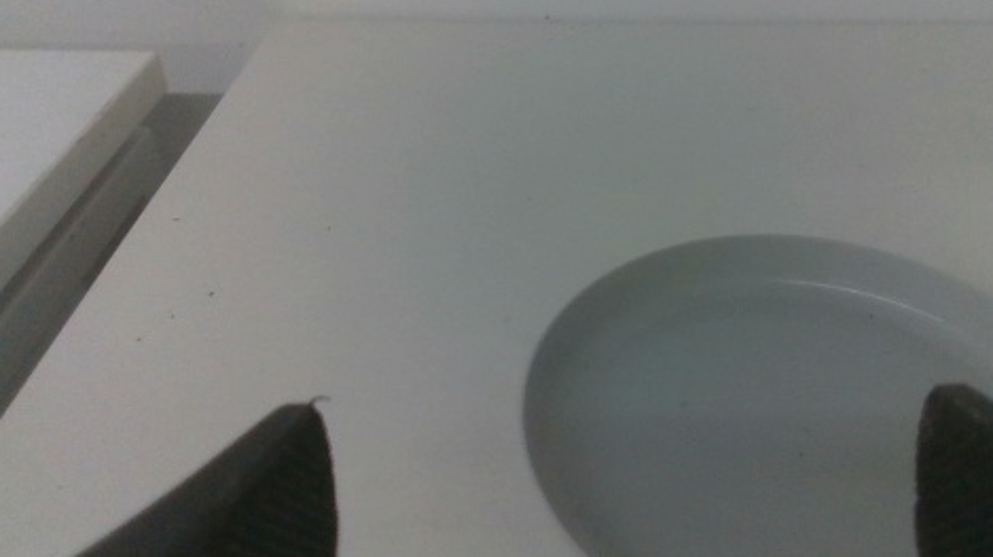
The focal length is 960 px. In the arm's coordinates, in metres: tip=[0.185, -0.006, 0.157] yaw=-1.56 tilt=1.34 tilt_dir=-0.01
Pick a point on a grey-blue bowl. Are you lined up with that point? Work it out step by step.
Grey-blue bowl: pixel (786, 390)
Spot straight below the gripper: below the picture
Offset right in the picture ≈ 0.067 m
Offset up in the picture ≈ 0.154 m
Picture right, in the arm's axes = (cos(yaw), sin(yaw)) = (cos(-1.56), sin(-1.56)) = (0.011, -1.000)
Picture up, in the arm's axes = (-sin(yaw), cos(yaw)) = (1.000, 0.011)
Move = offset right × picture right + offset up × picture up = 0.067 × (0.011, -1.000) + 0.154 × (1.000, 0.011) = (0.155, -0.065) m
New position = tip + move = (0.185, -0.006) + (0.155, -0.065) = (0.340, -0.071) m
Distance to move = √(0.155² + (-0.065)²) = 0.168 m
Lined up (within 0.02 m)? 0.168 ≥ 0.02, so no
